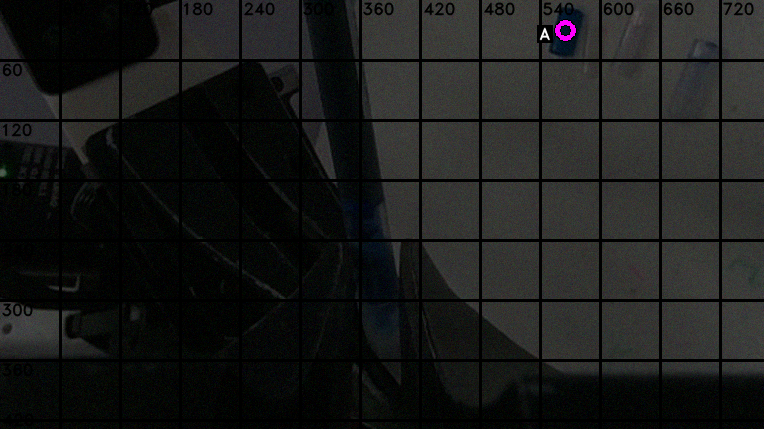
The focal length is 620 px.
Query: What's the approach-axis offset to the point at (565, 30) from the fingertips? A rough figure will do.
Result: 24 cm
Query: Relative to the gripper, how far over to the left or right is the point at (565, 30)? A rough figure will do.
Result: 12 cm to the right
